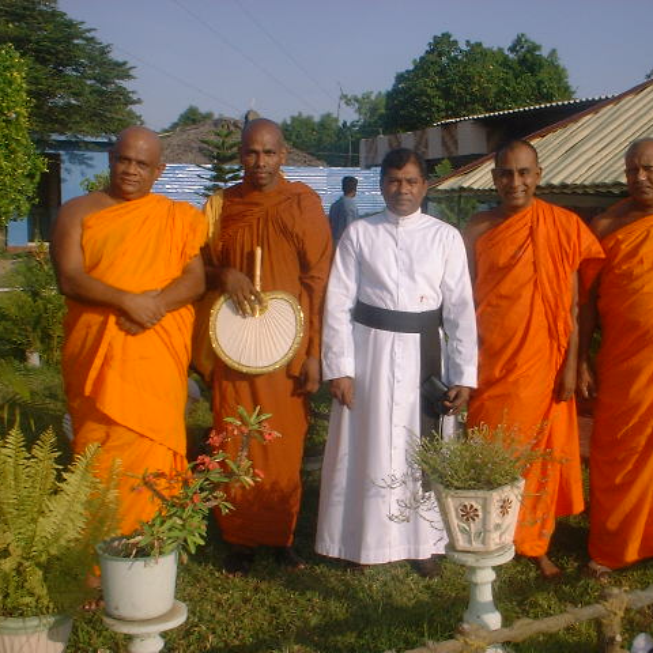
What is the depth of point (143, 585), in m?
2.59
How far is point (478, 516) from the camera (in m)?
2.89
